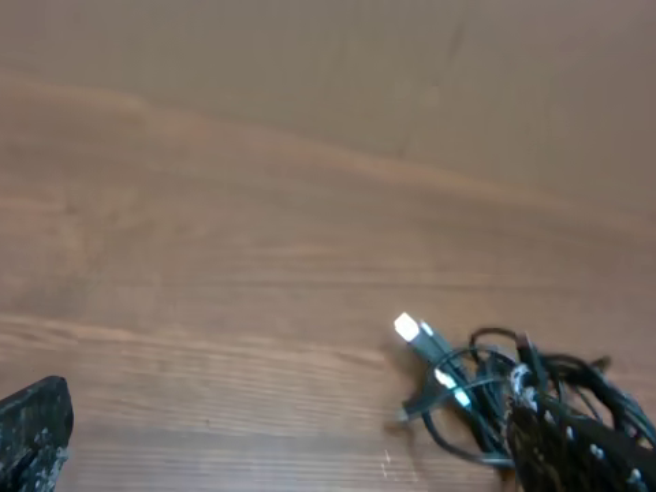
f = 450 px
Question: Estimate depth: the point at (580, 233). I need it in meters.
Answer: 0.657

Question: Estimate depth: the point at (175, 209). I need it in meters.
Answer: 0.389

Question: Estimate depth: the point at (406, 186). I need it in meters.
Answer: 0.584

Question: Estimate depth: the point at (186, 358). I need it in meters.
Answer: 0.277

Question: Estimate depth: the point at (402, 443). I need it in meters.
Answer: 0.284

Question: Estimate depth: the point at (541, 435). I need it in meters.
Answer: 0.086

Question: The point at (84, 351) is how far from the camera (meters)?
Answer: 0.255

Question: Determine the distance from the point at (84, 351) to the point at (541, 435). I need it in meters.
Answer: 0.253

